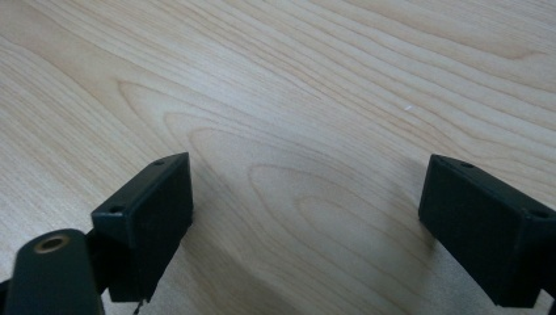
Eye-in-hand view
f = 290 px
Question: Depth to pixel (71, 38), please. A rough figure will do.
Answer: 14 centimetres

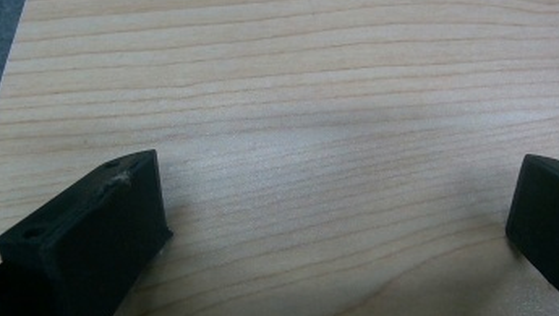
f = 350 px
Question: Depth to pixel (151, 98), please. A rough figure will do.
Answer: 12 centimetres

